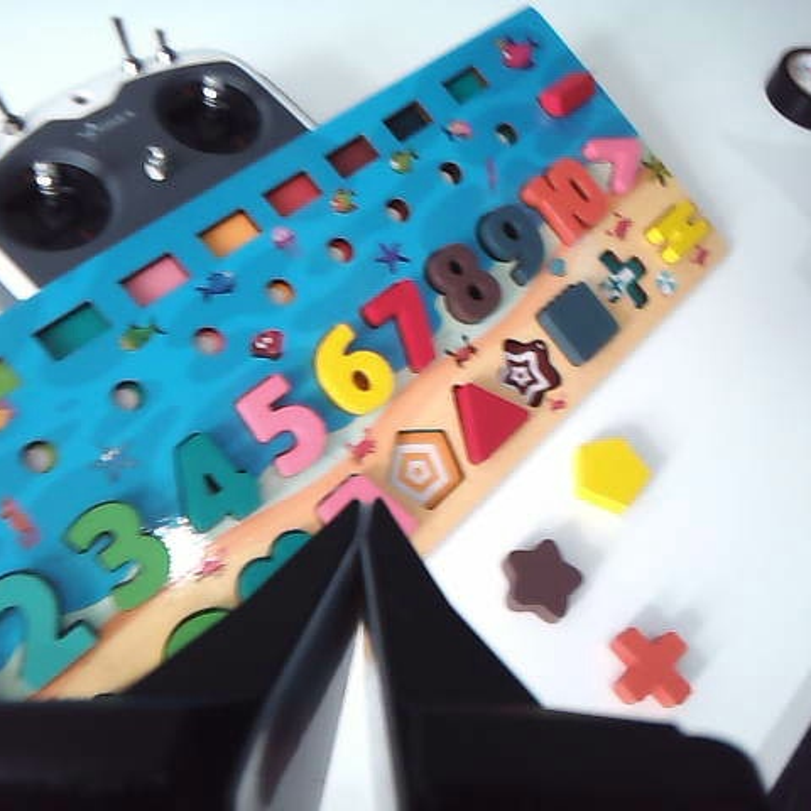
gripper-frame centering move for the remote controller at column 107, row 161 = 13.7 centimeters left / 2.4 centimeters up
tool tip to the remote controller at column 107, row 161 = 27.4 centimeters
